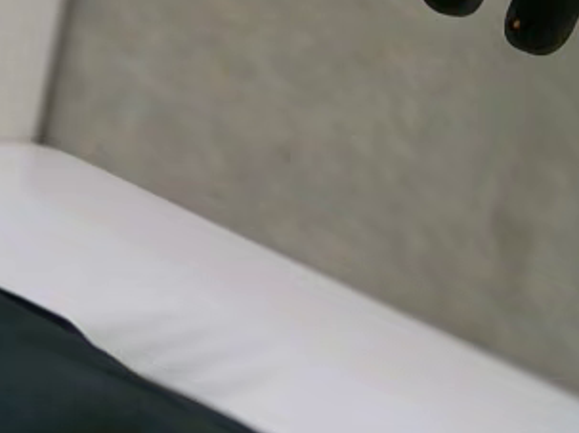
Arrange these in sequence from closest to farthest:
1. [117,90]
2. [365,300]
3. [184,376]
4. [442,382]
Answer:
1. [184,376]
2. [442,382]
3. [365,300]
4. [117,90]

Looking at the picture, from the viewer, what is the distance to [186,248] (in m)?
0.698

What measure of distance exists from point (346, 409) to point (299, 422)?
0.156 ft

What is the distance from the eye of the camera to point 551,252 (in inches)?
25.50

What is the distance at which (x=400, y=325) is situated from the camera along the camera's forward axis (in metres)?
0.679

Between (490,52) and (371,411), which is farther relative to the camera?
(490,52)

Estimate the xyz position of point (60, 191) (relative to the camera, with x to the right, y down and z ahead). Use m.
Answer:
(-0.235, -0.025, 0.757)

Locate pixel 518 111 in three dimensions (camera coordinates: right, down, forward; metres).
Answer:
(0.192, -0.089, 0.654)

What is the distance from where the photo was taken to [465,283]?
687 mm

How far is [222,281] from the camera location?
0.636 meters

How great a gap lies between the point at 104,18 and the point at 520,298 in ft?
1.891

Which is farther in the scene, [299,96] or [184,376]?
[299,96]

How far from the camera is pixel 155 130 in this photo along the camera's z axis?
2.848 feet

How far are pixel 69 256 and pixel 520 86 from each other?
0.399 metres

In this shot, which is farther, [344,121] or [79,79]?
[79,79]

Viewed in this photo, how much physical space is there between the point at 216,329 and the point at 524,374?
27.9cm

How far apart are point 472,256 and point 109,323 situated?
0.341m

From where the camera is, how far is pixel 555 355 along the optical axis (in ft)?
2.133

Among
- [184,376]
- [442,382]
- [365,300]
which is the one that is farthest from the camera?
[365,300]

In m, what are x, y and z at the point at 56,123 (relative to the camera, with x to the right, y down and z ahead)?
(-0.302, -0.121, 0.955)

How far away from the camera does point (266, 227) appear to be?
79.4 centimetres

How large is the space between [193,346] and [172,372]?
47 millimetres

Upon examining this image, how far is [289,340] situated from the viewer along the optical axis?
21.91 inches
